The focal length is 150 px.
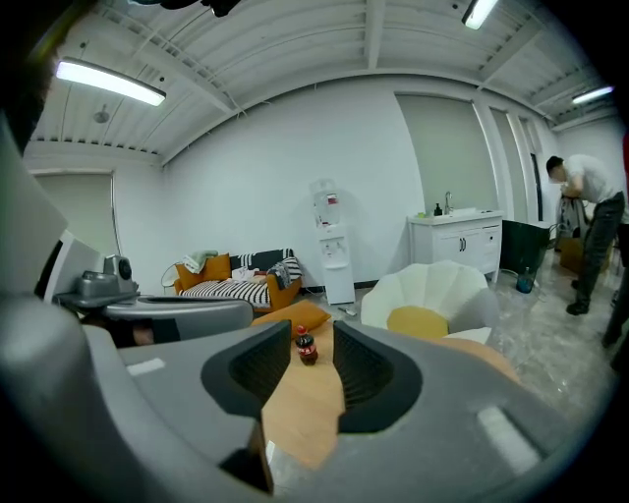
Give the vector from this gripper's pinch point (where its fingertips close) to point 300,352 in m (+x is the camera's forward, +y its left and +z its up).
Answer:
(0.307, 0.027, -0.270)

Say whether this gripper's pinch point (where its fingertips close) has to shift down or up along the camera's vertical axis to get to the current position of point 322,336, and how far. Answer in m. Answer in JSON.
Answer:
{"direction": "down", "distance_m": 0.305}

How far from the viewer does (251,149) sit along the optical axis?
1.660m

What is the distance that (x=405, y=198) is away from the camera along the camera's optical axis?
1.437 metres

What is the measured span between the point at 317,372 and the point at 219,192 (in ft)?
7.670

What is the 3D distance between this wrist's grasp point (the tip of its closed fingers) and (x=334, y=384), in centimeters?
42.5

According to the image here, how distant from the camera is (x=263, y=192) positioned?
1.745 meters

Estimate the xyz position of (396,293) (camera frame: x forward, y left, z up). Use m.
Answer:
(1.009, -0.643, -0.331)

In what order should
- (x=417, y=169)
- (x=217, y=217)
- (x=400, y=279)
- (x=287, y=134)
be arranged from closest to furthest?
(x=400, y=279)
(x=417, y=169)
(x=287, y=134)
(x=217, y=217)

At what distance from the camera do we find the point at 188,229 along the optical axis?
2.140 metres

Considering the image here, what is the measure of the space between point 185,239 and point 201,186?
101.2 centimetres

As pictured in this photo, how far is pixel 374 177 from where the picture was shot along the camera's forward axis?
1462mm

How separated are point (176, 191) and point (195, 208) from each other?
69.3 centimetres

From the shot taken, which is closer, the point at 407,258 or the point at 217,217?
the point at 407,258

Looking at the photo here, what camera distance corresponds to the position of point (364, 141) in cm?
139.8

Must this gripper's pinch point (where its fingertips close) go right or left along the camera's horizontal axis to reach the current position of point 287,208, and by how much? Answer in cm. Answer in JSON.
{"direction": "left", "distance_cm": 27.4}

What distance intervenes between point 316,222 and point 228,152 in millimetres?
1672

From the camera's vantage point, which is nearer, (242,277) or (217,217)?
(242,277)

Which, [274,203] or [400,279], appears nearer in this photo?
[400,279]

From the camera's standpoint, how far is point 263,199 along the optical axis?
1.766 m

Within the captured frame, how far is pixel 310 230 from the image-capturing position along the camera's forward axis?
172.5 cm

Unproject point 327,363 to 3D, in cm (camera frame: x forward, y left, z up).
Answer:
(42.4, -5.6, -38.3)

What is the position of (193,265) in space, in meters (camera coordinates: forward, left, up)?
(1.739, 1.627, -0.226)

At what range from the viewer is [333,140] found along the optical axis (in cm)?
146.0

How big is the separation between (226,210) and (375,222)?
1958 millimetres

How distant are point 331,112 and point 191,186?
2375 mm

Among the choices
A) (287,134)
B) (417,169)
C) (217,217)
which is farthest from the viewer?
(217,217)
